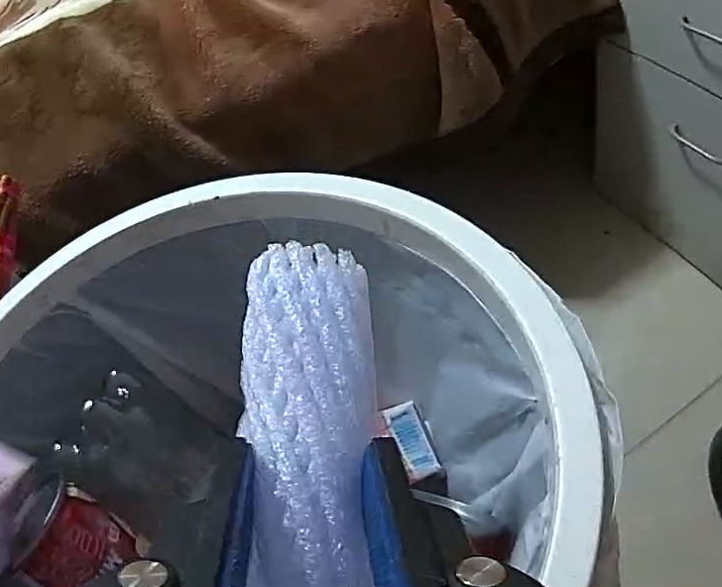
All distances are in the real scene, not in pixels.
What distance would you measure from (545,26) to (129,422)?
2.036 feet

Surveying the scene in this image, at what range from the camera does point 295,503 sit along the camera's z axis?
113 millimetres

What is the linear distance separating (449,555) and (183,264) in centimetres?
19.4

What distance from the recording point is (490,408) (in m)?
0.195

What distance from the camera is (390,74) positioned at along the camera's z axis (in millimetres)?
617

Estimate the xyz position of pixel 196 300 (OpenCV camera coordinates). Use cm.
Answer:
(-7.1, 0.3, 25.8)

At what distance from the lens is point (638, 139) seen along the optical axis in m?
0.737

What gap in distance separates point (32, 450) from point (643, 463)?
0.614 meters

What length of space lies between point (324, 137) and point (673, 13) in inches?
16.54

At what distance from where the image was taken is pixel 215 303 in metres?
0.260

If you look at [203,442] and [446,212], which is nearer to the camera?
[446,212]

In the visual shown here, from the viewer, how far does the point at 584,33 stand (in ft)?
2.180

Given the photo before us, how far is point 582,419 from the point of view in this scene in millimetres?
142

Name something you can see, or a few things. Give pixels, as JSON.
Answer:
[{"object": "white foam net", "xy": [303, 432]}]

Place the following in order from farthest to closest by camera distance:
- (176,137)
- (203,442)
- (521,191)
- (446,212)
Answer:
(521,191) > (176,137) > (203,442) > (446,212)

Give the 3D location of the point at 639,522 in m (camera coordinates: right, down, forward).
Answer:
(0.304, 0.240, 0.577)

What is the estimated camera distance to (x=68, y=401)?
241 mm
